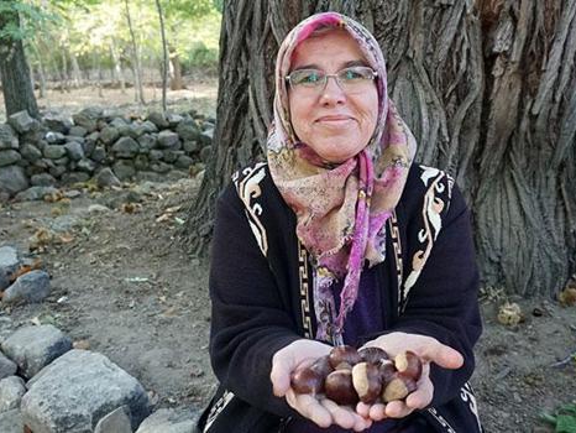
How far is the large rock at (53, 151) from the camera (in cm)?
634.0
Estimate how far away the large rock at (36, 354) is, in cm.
283.6
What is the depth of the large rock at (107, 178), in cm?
639.5
